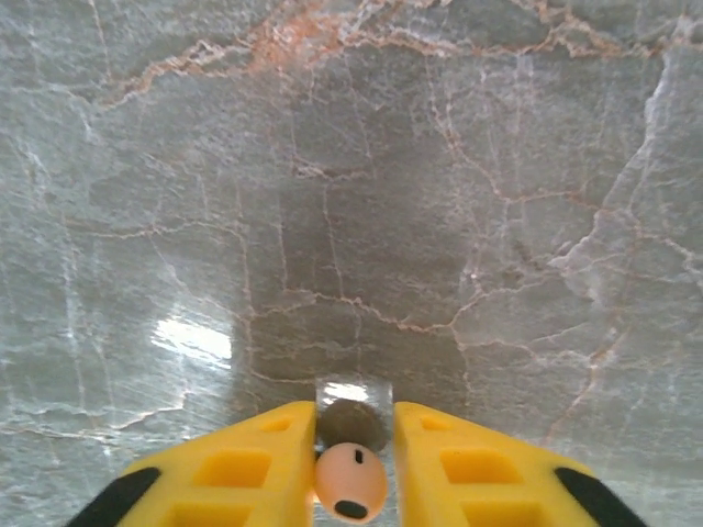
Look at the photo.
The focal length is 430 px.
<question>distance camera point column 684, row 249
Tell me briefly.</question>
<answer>I'd estimate 82 mm.</answer>
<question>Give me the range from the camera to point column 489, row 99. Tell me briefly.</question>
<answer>Approximately 73 mm.</answer>
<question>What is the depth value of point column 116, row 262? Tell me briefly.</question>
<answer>Looks like 82 mm.</answer>
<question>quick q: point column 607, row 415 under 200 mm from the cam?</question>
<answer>yes</answer>
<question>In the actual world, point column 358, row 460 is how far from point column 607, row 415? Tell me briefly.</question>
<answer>That's roughly 55 mm.</answer>
